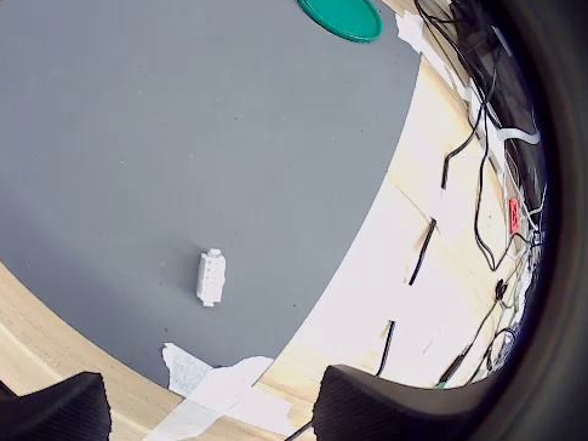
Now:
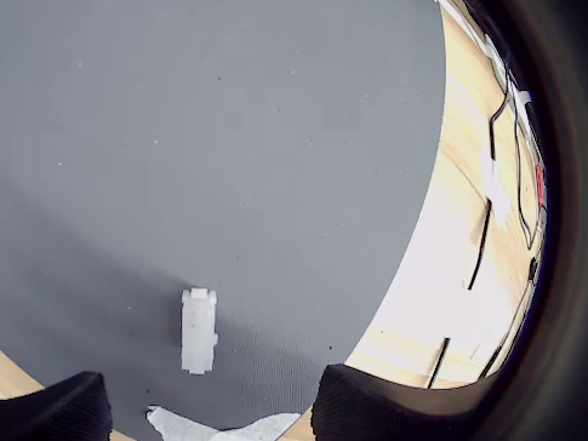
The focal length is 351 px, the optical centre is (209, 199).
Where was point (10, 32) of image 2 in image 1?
[72, 46]
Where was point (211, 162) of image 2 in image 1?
[226, 173]
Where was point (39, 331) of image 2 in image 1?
[86, 282]
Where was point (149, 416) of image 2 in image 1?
[163, 351]
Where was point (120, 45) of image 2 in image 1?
[169, 83]
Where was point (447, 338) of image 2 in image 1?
[393, 321]
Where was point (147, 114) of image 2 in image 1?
[187, 137]
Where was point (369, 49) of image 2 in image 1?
[341, 102]
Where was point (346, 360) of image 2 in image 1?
[305, 319]
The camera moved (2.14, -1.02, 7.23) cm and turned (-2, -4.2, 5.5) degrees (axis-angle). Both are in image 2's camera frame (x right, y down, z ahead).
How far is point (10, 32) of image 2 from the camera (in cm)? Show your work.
Match in image 1: (72, 46)
Lens distortion: too large to triangulate
Estimated depth: about 13.1 cm
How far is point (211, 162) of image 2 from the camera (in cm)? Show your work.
Match in image 1: (226, 173)
Lens distortion: small
With the camera's turn undone = (226, 173) rotated by (2, 4.2, -5.5) degrees = (249, 158)
Disparity in x = 249 - 211 = 38 px
Pixels from centre = 249 - 209 = 40 px
Depth = (focal length * move right - pixels from centre * move ahead) / disparity = (351 * 2.14 - 40 * 7.23) / 38 = (751.14 - 289.2) / 38 = 461.94 / 38 = 12.2 cm
